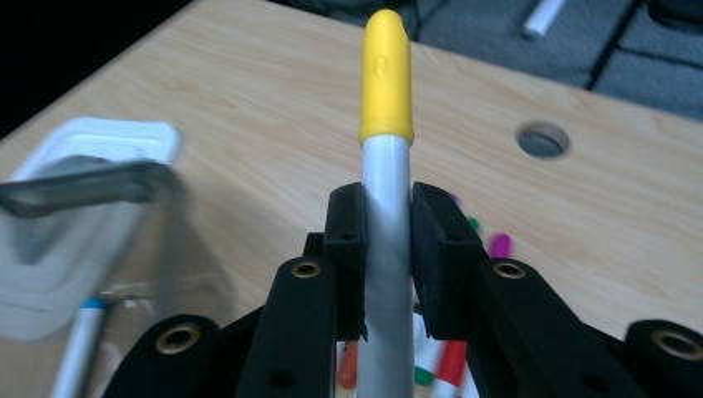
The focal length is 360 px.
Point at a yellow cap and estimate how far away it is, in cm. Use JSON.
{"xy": [385, 75], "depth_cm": 10.6}
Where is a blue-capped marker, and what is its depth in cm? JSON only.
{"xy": [78, 332], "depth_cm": 28.3}
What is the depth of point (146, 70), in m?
0.490
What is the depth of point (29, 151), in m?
0.427
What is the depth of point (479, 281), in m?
0.072
